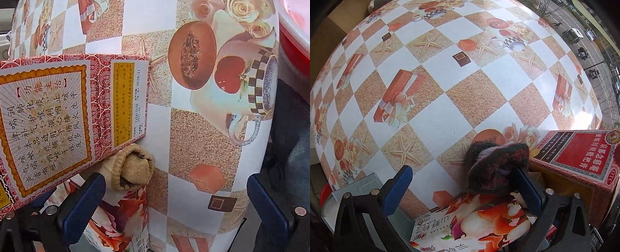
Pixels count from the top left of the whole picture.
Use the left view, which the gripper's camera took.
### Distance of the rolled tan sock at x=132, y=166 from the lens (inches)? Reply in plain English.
The rolled tan sock at x=132, y=166 lies at roughly 5.8 inches from the camera.

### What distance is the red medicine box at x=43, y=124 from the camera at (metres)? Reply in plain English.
The range from the camera to the red medicine box at x=43, y=124 is 0.076 metres.

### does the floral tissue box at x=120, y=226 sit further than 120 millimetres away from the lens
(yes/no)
yes

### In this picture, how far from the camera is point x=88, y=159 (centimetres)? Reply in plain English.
Seen from the camera, point x=88, y=159 lies at a depth of 11.3 centimetres.

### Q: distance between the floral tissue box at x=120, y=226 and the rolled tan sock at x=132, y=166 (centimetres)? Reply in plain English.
The estimated distance from the rolled tan sock at x=132, y=166 to the floral tissue box at x=120, y=226 is 7.2 centimetres.

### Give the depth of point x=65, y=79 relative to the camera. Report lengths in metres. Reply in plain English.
Point x=65, y=79 sits 0.082 metres from the camera.

